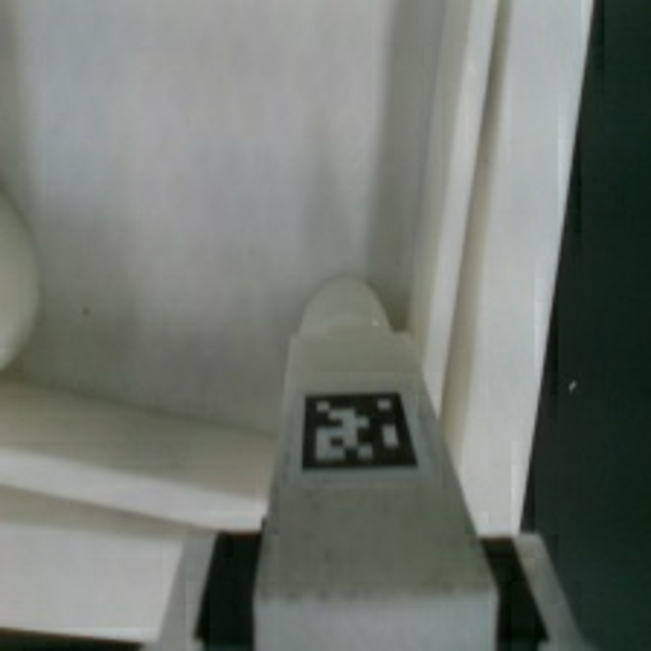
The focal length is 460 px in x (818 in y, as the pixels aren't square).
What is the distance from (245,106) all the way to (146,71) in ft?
0.093

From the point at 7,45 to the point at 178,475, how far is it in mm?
84

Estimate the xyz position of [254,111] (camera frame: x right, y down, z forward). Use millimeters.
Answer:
(-23, -35, 137)

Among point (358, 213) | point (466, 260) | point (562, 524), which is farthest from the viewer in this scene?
point (562, 524)

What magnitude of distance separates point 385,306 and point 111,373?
88 millimetres

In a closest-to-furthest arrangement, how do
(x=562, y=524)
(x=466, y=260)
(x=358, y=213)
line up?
(x=466, y=260), (x=358, y=213), (x=562, y=524)

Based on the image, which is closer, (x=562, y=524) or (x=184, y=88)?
(x=184, y=88)

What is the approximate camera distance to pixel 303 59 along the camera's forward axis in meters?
0.135

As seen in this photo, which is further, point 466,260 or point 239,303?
point 239,303

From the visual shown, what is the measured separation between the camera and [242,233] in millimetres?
142

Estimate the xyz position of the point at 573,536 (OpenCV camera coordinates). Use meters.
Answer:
(0.089, 0.045, 0.169)

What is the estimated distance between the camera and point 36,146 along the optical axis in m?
0.135

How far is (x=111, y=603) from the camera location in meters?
0.135

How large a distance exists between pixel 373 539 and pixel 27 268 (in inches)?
4.86

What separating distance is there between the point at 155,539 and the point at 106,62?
7.8 centimetres

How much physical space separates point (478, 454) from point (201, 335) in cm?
8.6

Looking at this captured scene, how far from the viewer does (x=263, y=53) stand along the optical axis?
0.441ft

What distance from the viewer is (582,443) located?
0.163m

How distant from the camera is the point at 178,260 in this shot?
143 mm

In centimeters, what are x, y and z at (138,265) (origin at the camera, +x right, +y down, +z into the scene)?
(-5.9, -0.9, 14.2)

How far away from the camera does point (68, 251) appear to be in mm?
140

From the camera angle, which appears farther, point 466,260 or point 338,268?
point 338,268

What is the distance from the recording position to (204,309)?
0.477 ft
